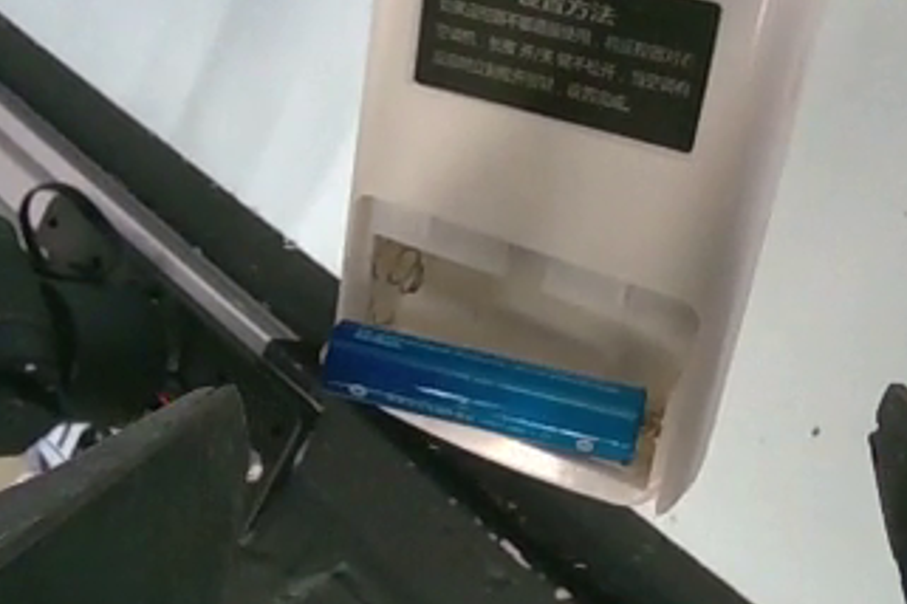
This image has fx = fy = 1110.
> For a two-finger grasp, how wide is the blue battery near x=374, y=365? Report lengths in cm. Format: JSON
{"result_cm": 1.0}
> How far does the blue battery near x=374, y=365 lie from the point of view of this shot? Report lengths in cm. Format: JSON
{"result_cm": 15.0}
